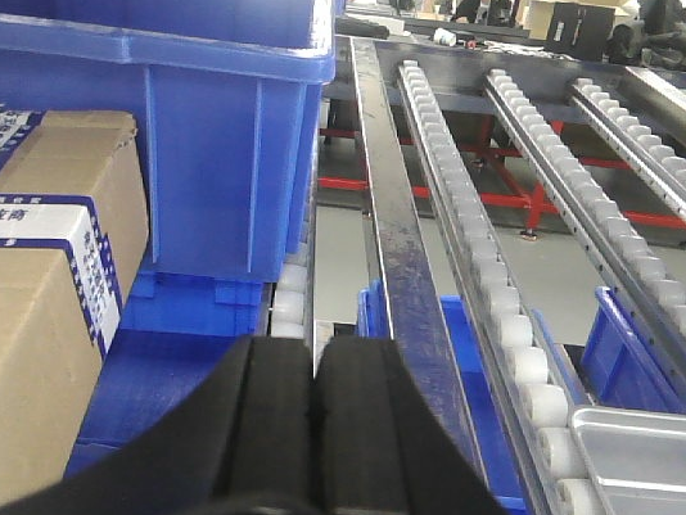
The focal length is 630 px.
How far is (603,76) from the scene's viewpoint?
42.60 inches

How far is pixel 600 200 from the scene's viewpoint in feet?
2.126

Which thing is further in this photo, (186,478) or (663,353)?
(663,353)

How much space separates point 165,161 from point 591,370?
90.6 cm

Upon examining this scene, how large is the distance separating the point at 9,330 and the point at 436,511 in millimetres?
208

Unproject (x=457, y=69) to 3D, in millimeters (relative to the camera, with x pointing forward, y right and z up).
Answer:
(973, 173, 284)

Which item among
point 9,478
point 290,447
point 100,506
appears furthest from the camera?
point 9,478

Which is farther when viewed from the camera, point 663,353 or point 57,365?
point 663,353

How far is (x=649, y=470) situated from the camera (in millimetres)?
356

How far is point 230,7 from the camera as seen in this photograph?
0.759m

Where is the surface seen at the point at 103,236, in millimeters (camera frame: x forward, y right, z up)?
(329, -126, 11)

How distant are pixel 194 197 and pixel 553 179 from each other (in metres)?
0.477

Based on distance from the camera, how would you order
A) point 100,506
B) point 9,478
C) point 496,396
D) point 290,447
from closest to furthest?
point 100,506
point 290,447
point 9,478
point 496,396

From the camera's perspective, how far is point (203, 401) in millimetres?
92

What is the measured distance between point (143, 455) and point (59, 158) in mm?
244

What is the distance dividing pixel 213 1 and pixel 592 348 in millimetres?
789

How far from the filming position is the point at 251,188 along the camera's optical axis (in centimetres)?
37.4

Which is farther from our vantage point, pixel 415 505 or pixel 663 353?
pixel 663 353

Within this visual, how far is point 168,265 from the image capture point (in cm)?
39.4

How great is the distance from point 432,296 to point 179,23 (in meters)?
0.483

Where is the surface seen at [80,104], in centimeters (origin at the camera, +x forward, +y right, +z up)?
(33.9, -14.3, 8.4)

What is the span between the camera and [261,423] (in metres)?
0.091

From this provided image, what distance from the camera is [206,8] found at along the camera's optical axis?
753 millimetres
